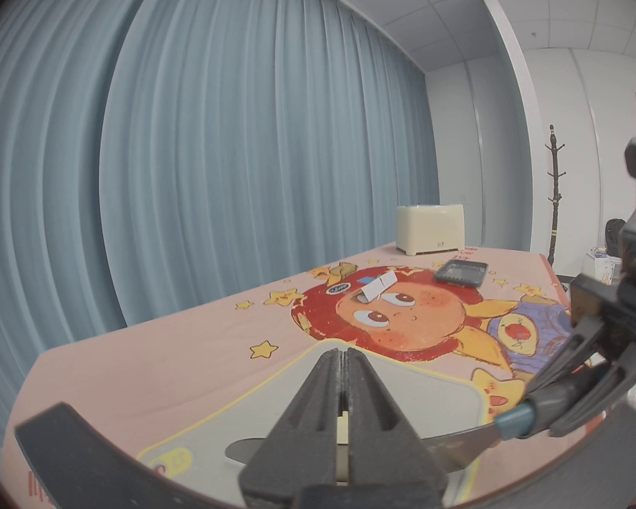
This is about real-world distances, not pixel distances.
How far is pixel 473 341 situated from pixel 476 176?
2814mm

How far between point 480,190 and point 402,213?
7.777 feet

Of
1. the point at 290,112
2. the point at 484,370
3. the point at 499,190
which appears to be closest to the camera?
the point at 484,370

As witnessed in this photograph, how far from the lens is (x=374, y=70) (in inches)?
54.05

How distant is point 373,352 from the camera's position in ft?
0.709

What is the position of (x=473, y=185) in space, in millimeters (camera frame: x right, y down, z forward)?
(1998, -891, 2097)

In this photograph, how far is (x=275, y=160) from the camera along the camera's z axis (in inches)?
38.47

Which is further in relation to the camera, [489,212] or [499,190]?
[489,212]

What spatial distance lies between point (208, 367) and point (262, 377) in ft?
0.241

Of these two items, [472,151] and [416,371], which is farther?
[472,151]

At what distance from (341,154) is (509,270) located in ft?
3.833

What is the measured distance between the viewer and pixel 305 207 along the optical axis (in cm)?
114.5

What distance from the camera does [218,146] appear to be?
805mm

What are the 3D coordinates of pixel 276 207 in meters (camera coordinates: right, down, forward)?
(-0.212, -0.241, 1.023)

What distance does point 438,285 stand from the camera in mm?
375

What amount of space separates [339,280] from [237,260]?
0.649 meters

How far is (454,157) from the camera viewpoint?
2172 mm

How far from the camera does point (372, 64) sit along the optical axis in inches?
53.11

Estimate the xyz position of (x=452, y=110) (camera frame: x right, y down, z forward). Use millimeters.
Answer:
(1750, -1928, 1977)

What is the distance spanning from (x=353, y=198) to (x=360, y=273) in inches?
38.54

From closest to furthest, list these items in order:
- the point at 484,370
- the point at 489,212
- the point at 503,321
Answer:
the point at 484,370 → the point at 503,321 → the point at 489,212

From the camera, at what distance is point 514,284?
303 mm

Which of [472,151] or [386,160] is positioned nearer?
[386,160]
